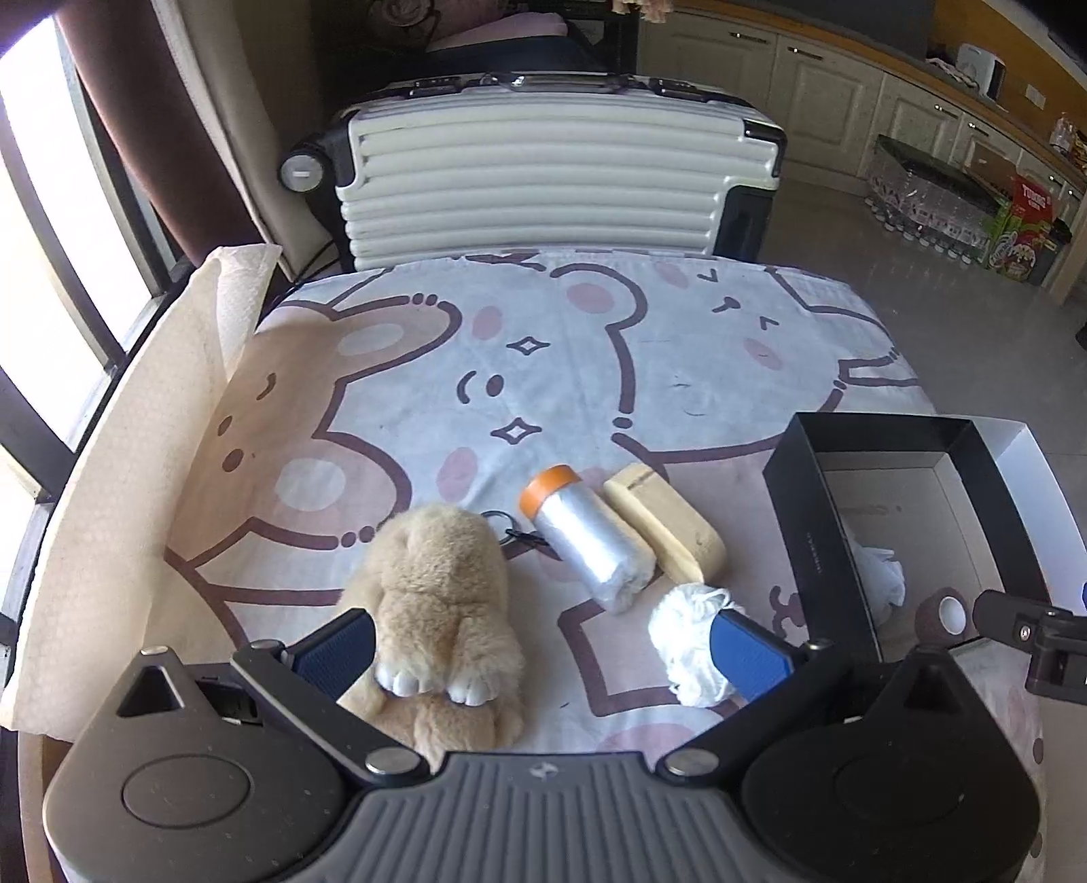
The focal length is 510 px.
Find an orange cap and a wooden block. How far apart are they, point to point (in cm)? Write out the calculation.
Orange cap: pixel (549, 490), depth ≈ 31.6 cm
Wooden block: pixel (666, 527), depth ≈ 29.7 cm
Gap in the image plane ≈ 7.3 cm
Depth gap = 31.6 - 29.7 = 1.9 cm
Total distance = √(gap in the image plane² + depth gap²) = √(7.3² + 1.9²) = 7.5 cm
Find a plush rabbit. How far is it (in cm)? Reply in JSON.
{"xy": [435, 598], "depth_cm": 24.5}
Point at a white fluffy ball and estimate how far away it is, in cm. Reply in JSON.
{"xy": [683, 639], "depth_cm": 26.7}
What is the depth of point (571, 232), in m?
0.515
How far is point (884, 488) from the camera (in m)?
0.359
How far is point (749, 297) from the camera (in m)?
0.495
